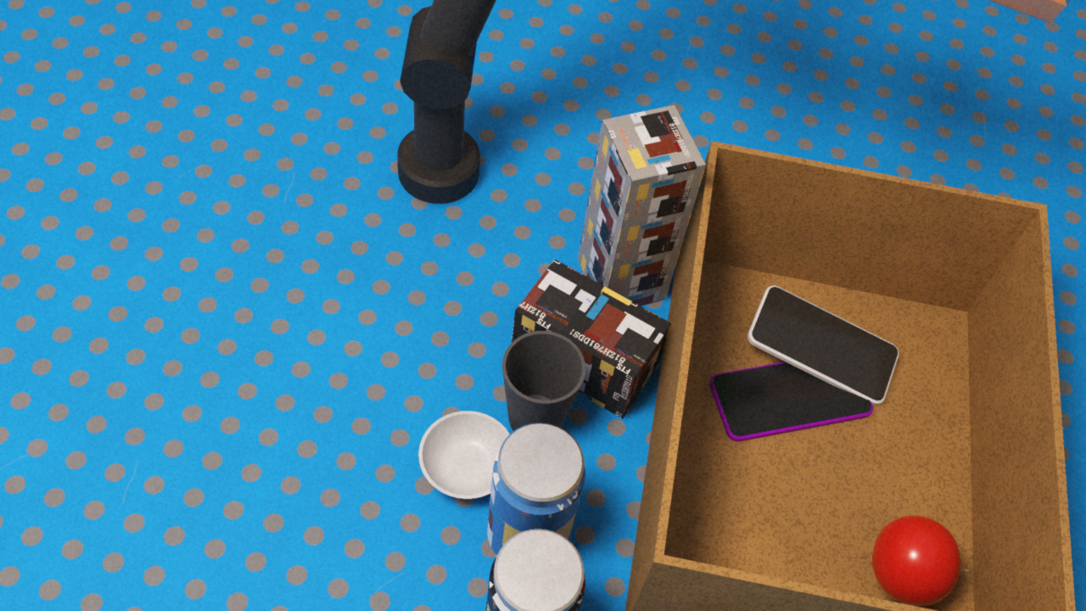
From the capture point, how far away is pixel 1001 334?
1.069m

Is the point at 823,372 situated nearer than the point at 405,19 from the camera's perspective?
Yes

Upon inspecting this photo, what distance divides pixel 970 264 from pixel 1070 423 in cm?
17.9

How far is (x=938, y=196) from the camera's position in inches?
41.19

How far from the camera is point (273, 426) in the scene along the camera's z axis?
1051 mm

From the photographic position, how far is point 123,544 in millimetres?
982

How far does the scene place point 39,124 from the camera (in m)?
1.216

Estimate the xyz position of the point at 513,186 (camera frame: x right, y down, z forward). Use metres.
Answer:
(-0.030, -0.123, 1.221)

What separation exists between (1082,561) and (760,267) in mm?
393

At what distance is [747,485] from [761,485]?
1.3 centimetres

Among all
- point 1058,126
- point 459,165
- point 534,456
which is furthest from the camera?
point 1058,126

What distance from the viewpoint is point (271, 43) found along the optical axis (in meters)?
1.304

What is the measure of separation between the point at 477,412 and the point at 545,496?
0.183 meters

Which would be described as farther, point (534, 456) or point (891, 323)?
point (891, 323)

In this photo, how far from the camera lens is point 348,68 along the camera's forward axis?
50.90 inches

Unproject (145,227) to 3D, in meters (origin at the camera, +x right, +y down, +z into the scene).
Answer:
(-0.390, -0.077, 1.157)

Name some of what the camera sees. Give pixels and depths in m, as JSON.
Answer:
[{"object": "bowl", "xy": [461, 453], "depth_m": 1.047}, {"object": "phone", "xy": [823, 344], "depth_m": 1.116}]

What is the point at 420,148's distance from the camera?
1.162 meters
